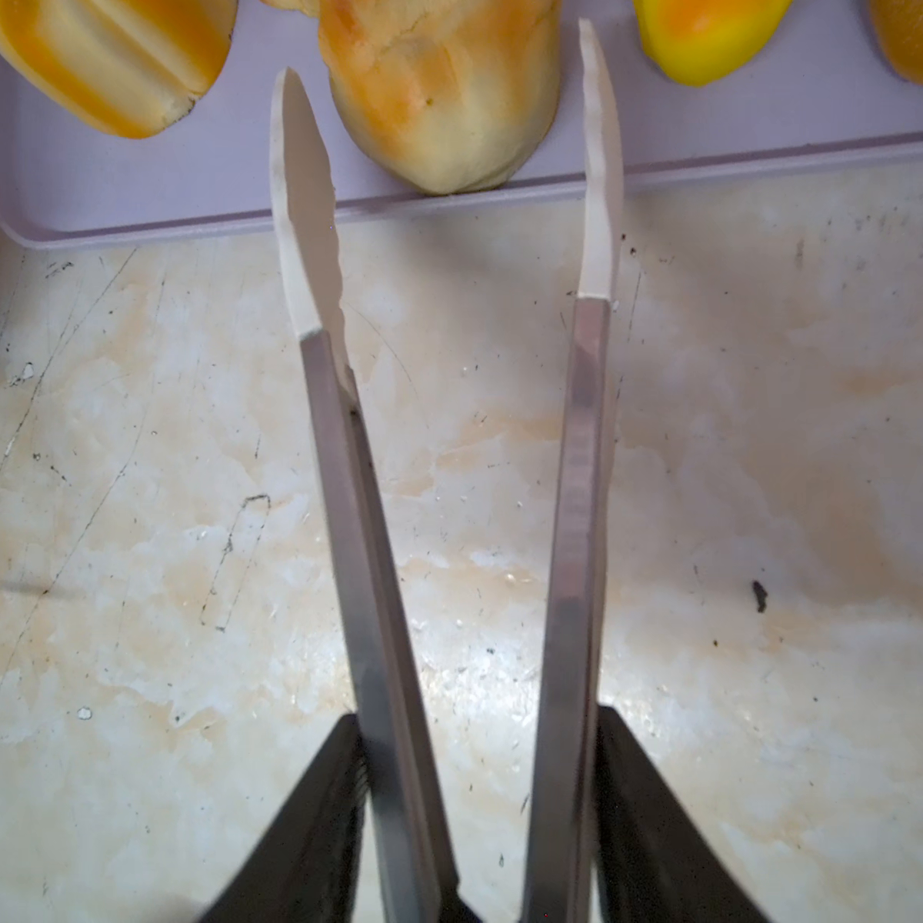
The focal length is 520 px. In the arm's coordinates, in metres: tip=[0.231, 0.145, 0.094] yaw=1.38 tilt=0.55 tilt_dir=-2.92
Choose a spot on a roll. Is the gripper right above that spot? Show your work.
Roll: at (443, 97)
Where the gripper would land: (466, 747)
Gap right in the picture ≈ -0.014 m
Gap up in the picture ≈ 0.140 m
Picture right, in the arm's axes = (cos(yaw), sin(yaw)) = (cos(1.38), sin(1.38)) = (0.190, 0.982)
Picture up, in the arm's axes = (-sin(yaw), cos(yaw)) = (-0.982, 0.190)
Move = gap right × picture right + gap up × picture up = -0.014 × (0.190, 0.982) + 0.140 × (-0.982, 0.190) = (-0.140, 0.013) m
New position = tip + move = (0.231, 0.145) + (-0.140, 0.013) = (0.091, 0.158) m
Distance to move = √((-0.140)² + 0.013²) = 0.141 m
Lined up (within 0.02 m)? 0.141 ≥ 0.02, so no
